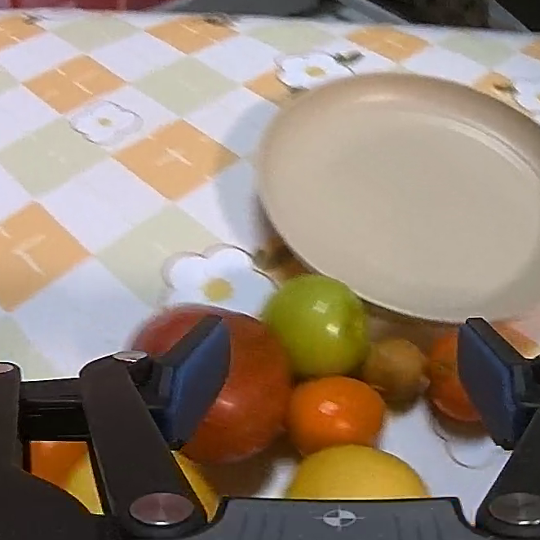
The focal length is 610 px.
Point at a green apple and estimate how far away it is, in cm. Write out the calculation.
Pixel: (314, 312)
Opposite edges: (292, 278), (349, 373)
Size in the image = √((349 - 292)² + (373 - 278)²) = 111 px
True size ≈ 4.5 cm
Depth = focal length × true size / size in the image = 610 × 4.5 / 111 = 24.7 cm
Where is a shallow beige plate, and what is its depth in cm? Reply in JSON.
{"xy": [418, 191], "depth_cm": 35.1}
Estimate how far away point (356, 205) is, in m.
0.337
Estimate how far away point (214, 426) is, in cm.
19.2
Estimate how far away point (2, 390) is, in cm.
8.2
